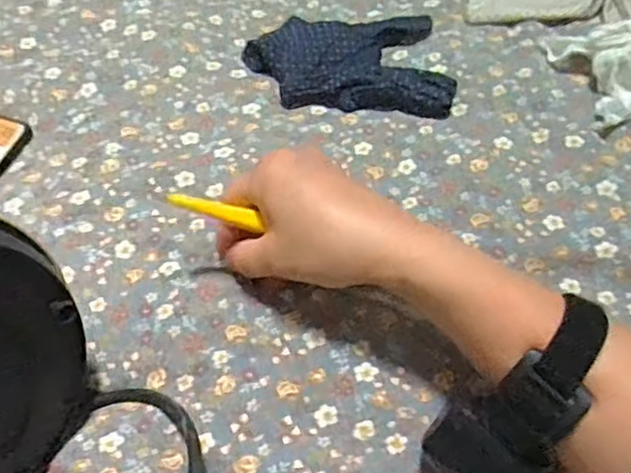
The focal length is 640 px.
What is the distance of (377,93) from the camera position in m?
0.47

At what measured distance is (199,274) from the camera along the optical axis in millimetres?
407

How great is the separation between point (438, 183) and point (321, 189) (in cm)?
12.9

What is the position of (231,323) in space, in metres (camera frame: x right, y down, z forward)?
(-0.049, 0.052, 0.386)

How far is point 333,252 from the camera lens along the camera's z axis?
0.34 metres

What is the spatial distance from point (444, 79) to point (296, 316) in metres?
0.22

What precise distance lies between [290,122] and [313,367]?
192 mm

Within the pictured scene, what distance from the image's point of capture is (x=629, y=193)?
1.388ft

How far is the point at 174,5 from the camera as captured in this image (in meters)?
0.57

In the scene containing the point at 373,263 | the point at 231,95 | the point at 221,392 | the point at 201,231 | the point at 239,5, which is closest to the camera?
the point at 373,263

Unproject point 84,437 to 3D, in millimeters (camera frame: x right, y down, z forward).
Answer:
(-133, 116, 378)

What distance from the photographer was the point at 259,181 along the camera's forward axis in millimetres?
354

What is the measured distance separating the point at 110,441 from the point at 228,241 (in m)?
0.13

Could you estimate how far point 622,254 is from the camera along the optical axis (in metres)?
0.39

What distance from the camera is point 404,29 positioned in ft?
1.71

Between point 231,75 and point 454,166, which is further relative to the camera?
point 231,75

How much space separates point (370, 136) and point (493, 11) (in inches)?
6.62

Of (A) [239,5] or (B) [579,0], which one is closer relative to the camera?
(B) [579,0]

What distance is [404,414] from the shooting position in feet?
1.18

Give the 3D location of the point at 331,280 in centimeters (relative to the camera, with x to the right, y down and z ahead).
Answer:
(0.9, 2.3, 34.2)

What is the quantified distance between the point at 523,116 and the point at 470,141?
4.6 cm

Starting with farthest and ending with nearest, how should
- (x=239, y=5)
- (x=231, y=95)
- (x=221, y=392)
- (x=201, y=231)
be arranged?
(x=239, y=5) > (x=231, y=95) > (x=201, y=231) > (x=221, y=392)

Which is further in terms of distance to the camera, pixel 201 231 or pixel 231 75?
pixel 231 75
